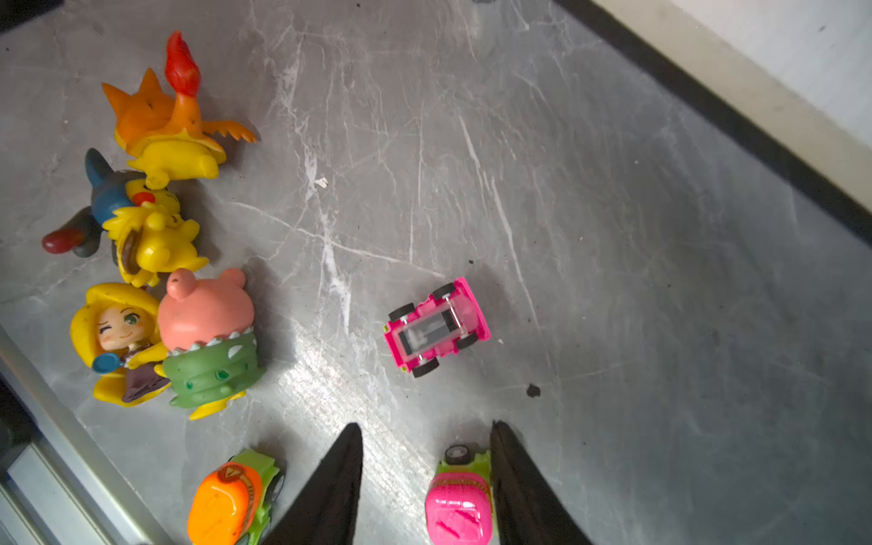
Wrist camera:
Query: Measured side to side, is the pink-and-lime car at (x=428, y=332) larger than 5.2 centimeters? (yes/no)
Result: No
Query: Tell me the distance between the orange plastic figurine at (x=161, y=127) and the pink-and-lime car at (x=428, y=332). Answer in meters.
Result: ~0.166 meters
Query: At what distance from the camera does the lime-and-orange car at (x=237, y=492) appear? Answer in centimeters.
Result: ~14.0 centimeters
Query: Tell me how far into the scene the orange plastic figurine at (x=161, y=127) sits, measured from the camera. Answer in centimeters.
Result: ~15.6 centimeters
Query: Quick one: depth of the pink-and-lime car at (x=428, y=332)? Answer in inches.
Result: ~5.6 inches
